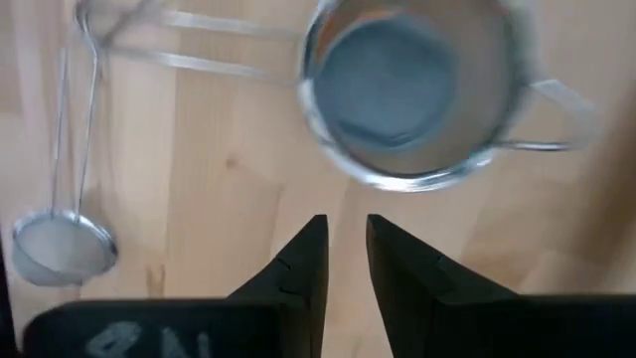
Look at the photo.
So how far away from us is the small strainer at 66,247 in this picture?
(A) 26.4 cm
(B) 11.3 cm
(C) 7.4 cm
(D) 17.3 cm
A
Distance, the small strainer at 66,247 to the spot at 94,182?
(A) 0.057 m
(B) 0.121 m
A
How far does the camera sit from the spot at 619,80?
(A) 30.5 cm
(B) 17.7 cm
B
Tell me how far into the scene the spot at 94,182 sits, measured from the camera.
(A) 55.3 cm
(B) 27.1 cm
B
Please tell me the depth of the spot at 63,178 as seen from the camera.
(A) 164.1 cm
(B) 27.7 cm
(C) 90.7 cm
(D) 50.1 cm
B
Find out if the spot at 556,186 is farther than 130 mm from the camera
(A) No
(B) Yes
B
